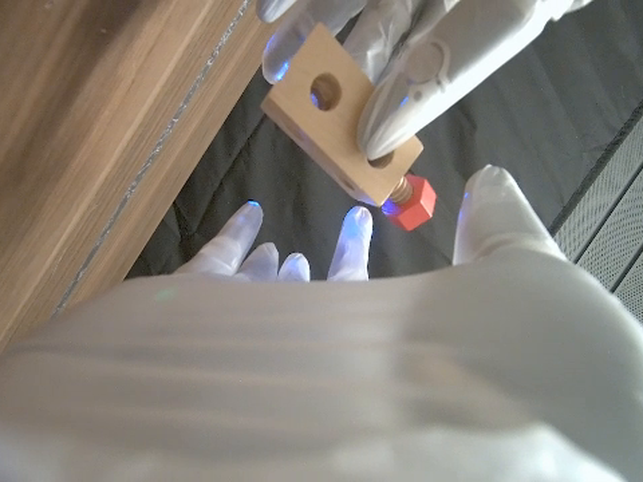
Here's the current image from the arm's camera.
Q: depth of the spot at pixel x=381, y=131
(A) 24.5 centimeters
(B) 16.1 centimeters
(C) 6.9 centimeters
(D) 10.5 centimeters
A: (D) 10.5 centimeters
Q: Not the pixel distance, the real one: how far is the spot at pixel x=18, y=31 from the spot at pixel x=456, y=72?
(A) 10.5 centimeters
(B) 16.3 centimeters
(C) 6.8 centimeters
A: (B) 16.3 centimeters
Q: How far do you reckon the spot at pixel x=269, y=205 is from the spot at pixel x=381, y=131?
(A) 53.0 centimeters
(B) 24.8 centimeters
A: (A) 53.0 centimeters
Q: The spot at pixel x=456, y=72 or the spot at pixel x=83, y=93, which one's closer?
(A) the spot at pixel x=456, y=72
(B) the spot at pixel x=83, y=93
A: (A) the spot at pixel x=456, y=72
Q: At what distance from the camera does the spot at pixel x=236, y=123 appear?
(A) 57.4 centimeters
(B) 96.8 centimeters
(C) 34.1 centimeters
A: (A) 57.4 centimeters
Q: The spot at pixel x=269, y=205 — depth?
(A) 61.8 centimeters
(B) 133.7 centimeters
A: (A) 61.8 centimeters
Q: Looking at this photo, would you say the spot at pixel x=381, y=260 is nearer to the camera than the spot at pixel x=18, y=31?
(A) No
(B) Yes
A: (A) No
